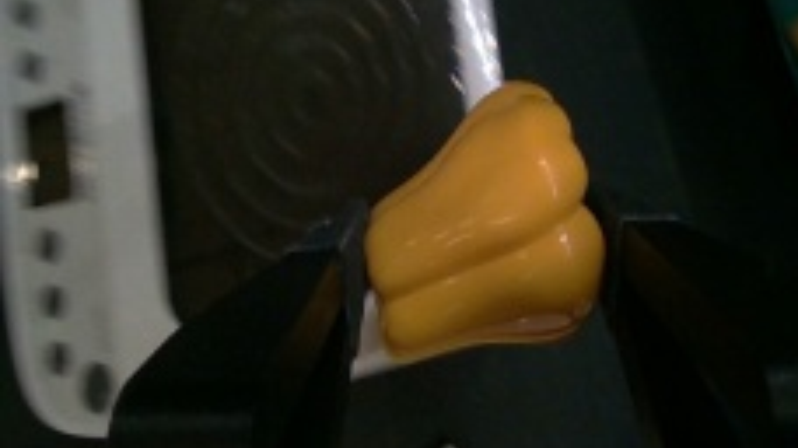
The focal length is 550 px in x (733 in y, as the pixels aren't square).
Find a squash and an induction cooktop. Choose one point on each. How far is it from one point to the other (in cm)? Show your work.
Squash: pixel (488, 225), depth ≈ 11.6 cm
Induction cooktop: pixel (211, 75), depth ≈ 18.8 cm
Offset in the image plane ≈ 9.5 cm
Depth offset = 18.8 - 11.6 = 7.2 cm
Total distance = √(offset in the image plane² + depth offset²) = √(9.5² + 7.2²) = 11.9 cm
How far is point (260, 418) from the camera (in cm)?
7.3
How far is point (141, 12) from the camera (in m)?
0.185
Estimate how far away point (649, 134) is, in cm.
24.0
